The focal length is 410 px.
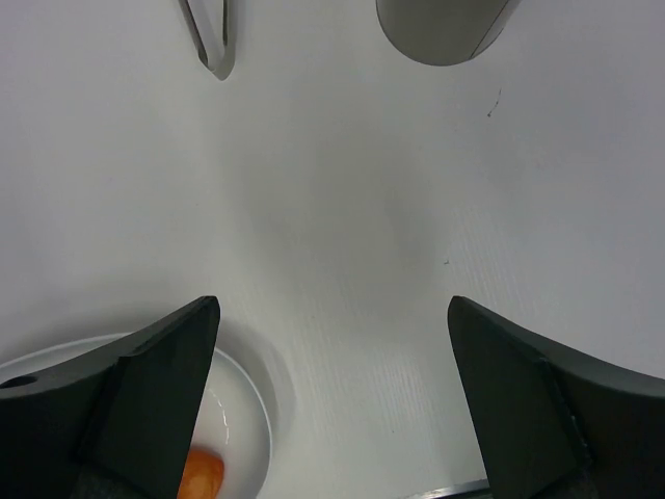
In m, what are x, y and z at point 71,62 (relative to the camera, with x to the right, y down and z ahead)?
(-0.222, -0.160, 0.337)

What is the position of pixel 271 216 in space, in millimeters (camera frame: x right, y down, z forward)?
(-53, -30, 334)

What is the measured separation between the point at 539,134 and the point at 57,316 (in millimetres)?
431

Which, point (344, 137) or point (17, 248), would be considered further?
point (17, 248)

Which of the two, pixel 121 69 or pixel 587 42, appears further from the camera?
pixel 121 69

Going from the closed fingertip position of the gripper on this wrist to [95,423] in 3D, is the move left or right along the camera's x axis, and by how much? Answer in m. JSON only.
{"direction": "left", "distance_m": 0.043}

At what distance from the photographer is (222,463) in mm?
339

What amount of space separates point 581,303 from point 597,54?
194mm

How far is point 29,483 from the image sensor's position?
0.063 meters

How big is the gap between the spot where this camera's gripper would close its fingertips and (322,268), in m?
0.186

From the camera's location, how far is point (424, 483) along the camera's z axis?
13.50 inches

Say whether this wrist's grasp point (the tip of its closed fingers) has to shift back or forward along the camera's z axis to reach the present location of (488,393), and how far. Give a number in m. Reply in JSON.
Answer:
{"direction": "back", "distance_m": 0.036}

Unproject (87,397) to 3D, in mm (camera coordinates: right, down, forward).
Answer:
(-45, 26, 73)

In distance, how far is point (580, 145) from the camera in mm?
316

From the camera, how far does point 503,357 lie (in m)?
0.103

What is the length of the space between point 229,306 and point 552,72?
1.047 ft

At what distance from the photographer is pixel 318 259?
0.334 m

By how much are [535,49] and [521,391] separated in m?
0.312

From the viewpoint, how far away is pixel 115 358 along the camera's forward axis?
0.295 ft

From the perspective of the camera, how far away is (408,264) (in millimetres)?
330

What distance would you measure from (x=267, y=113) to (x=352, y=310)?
174 millimetres

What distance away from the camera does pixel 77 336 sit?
1.153 ft

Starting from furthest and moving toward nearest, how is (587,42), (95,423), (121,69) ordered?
(121,69)
(587,42)
(95,423)

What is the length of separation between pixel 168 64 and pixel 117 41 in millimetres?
48

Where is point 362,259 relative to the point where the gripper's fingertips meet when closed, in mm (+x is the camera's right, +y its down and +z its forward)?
(22, -15, 183)

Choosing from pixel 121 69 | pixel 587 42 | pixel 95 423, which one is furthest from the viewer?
pixel 121 69

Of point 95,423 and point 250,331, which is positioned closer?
point 95,423
